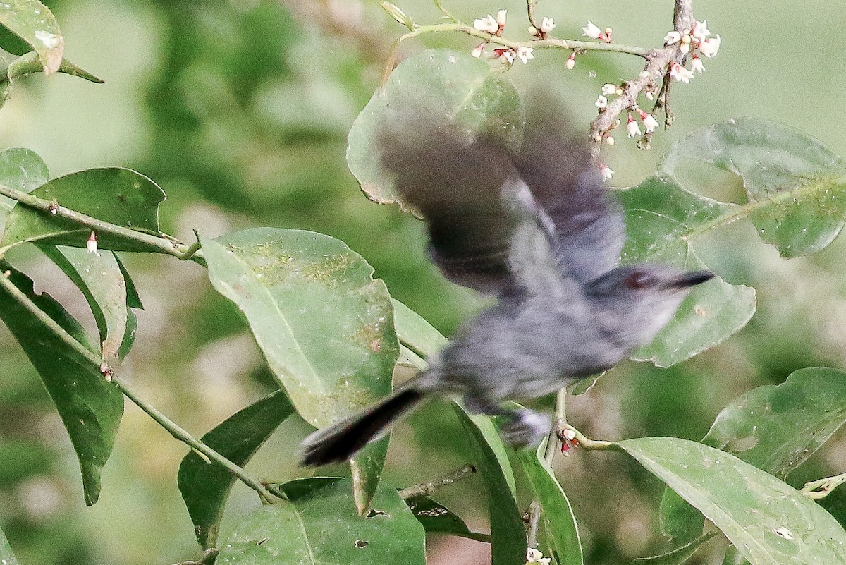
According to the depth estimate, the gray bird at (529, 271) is 0.416 m from the camera.
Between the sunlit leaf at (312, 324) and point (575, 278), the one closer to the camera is the sunlit leaf at (312, 324).
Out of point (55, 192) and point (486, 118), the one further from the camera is point (486, 118).
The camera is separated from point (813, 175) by 0.461 m.
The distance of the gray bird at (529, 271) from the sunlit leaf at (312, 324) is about 0.100 m.
